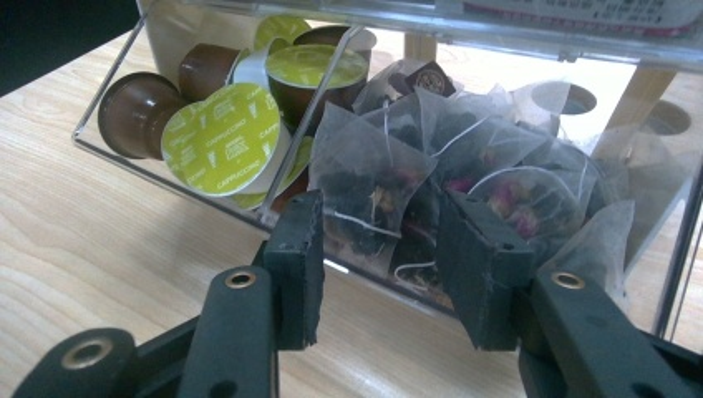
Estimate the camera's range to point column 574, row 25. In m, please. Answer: About 0.100 meters
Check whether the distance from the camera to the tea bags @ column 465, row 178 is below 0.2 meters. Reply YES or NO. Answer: YES
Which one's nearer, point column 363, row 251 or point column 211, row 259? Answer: Point column 363, row 251
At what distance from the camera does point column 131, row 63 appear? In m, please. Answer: About 0.208 meters
